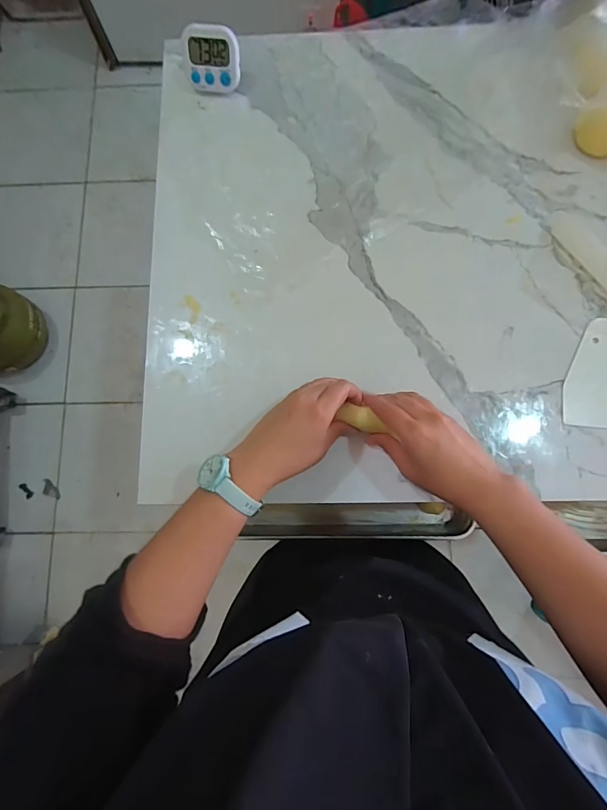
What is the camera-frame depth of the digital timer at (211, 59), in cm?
48.5
